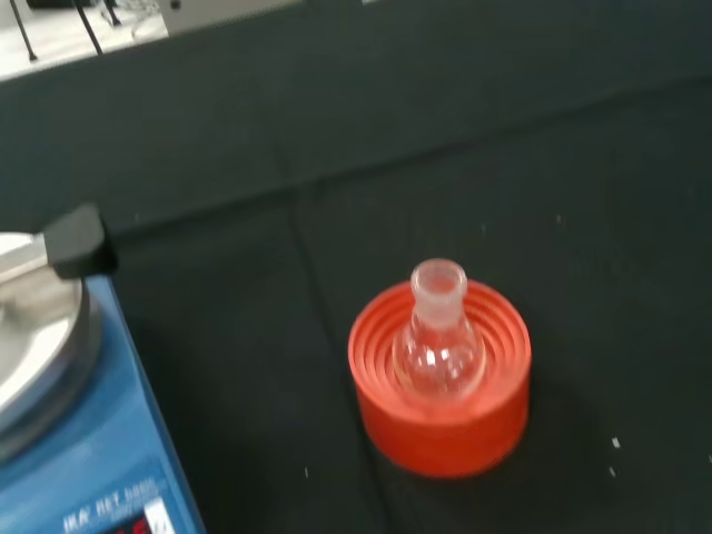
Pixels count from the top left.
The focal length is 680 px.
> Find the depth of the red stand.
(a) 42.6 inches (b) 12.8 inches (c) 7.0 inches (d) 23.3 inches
b
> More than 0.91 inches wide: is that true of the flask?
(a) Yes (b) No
a
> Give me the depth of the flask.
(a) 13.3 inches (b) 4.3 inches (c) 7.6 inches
a
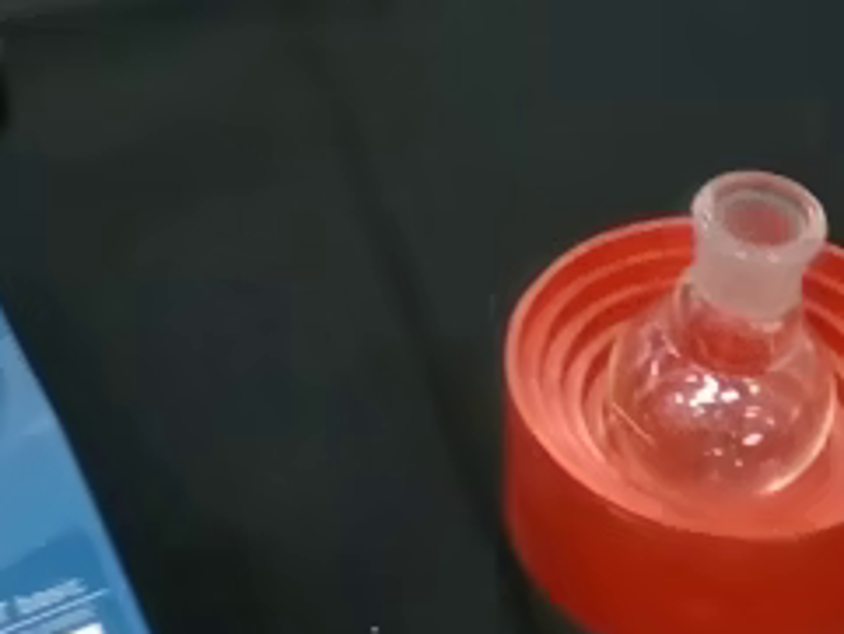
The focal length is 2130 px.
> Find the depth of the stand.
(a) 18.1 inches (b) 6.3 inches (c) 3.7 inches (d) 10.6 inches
a
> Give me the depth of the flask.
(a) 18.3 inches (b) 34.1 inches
a
